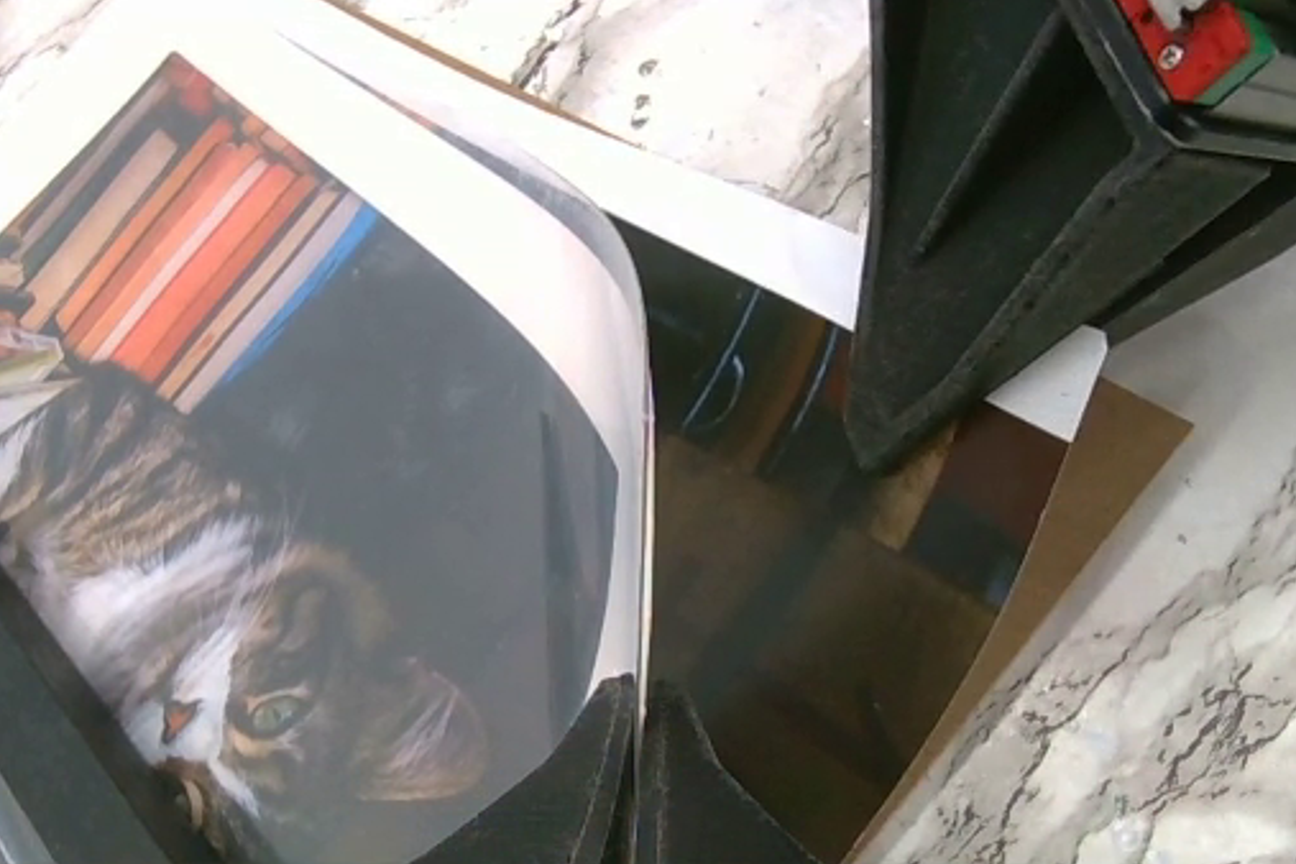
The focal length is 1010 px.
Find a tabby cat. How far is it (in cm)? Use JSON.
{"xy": [236, 642], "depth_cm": 24.3}
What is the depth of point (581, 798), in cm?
9.7
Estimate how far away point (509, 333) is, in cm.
25.1
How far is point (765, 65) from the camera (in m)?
0.26
